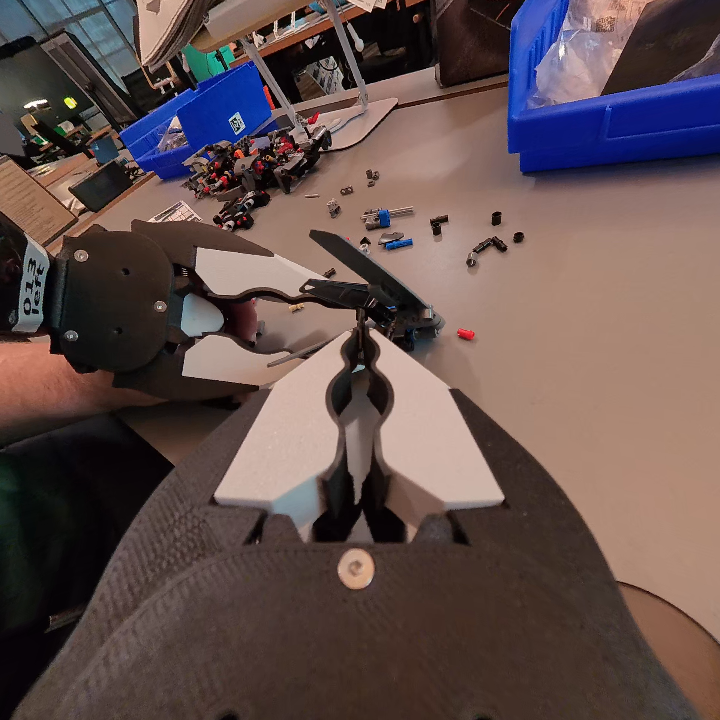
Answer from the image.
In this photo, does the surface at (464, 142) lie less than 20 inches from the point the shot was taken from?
Yes

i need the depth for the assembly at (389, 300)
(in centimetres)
15.7 centimetres

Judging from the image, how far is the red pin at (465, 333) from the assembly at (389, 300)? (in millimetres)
64 millimetres

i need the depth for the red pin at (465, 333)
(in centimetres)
19.1 centimetres

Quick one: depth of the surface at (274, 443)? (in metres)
0.076 metres

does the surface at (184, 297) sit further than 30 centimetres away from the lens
No

